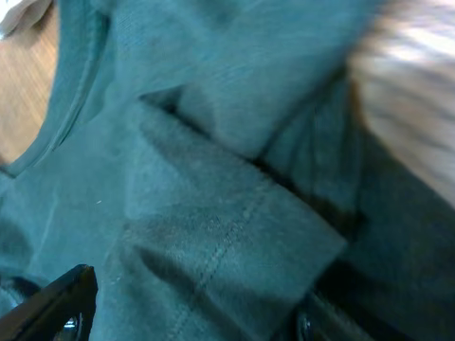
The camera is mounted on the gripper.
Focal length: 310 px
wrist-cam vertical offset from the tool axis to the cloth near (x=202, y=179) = 2.6 cm up
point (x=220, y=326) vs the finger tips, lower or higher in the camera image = lower
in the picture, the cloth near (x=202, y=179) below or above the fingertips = above
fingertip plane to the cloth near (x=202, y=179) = 2.0 cm
